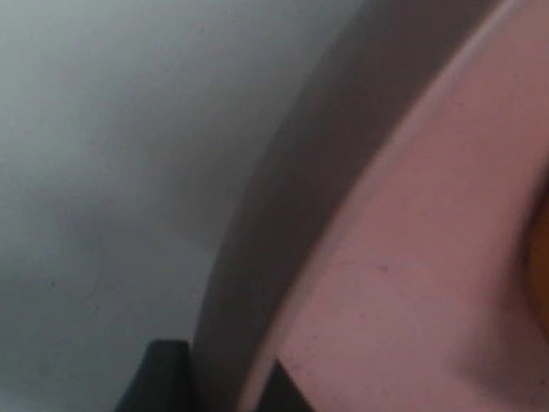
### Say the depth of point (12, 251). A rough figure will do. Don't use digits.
two hundred ten millimetres

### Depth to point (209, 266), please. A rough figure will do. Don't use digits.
two hundred fifty-six millimetres

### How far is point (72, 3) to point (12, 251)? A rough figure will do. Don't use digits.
seventy-six millimetres

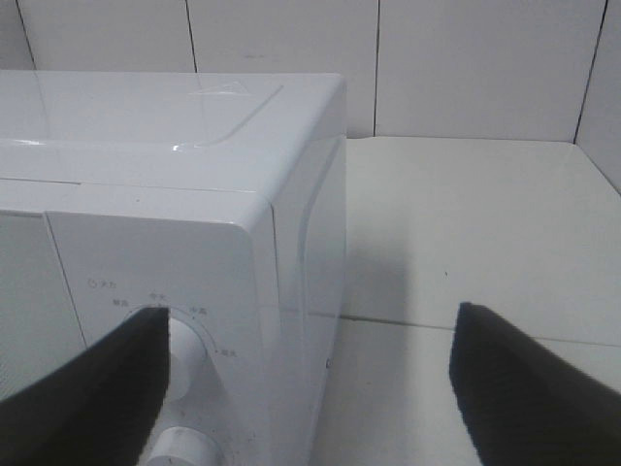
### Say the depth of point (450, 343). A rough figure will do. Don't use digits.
four hundred eighty-three millimetres

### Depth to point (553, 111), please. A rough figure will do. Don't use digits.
eight hundred ninety-two millimetres

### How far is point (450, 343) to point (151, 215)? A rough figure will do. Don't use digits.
three hundred sixty-eight millimetres

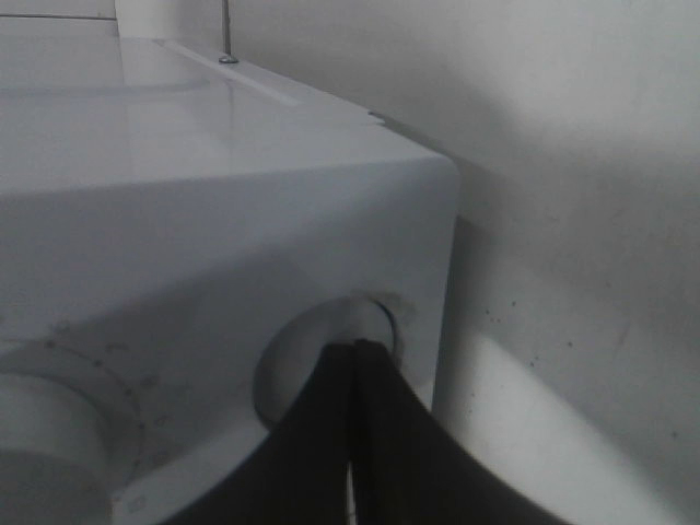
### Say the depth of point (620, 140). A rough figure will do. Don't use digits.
one hundred one millimetres

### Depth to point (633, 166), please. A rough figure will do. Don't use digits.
ninety-nine millimetres

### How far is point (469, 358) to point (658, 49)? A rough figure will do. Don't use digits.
eighty-nine millimetres

